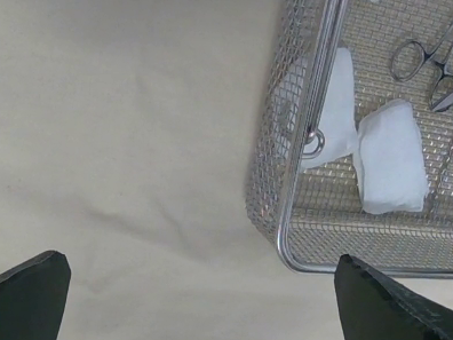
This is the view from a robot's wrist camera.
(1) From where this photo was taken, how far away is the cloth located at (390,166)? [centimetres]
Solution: About 34.2 centimetres
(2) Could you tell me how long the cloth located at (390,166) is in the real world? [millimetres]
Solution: About 76 millimetres
